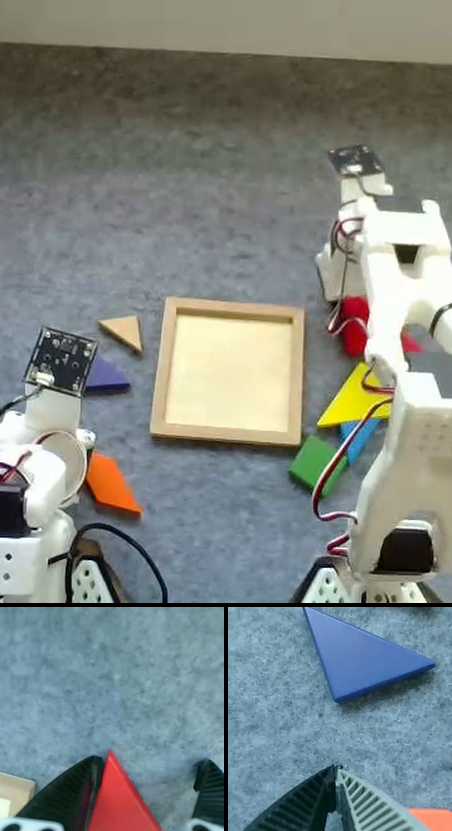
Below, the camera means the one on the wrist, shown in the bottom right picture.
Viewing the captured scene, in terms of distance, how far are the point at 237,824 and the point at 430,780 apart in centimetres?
9.2

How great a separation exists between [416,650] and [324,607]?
0.159ft

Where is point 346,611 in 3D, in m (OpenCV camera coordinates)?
(0.003, -0.051, 0.138)

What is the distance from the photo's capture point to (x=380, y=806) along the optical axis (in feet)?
0.311

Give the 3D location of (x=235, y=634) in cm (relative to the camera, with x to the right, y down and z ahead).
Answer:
(-5.2, -4.1, 14.7)

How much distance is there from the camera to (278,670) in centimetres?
14.1

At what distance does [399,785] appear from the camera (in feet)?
0.415

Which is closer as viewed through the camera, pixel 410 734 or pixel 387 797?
pixel 387 797

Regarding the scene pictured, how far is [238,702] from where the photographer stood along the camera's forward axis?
143 mm

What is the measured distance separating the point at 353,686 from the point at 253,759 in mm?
60

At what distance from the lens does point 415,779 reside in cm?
12.6

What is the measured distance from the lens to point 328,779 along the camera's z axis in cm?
11.6

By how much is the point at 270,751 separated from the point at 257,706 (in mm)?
23

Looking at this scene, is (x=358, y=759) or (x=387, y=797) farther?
(x=358, y=759)

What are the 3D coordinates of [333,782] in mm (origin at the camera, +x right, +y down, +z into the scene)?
(-3, 26, 117)

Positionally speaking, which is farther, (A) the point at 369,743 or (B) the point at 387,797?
(A) the point at 369,743

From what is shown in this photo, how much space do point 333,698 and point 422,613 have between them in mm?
57

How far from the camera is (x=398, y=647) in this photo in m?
0.123

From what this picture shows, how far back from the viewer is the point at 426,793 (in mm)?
125

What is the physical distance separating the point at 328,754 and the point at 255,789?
0.128ft

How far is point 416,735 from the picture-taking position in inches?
5.02
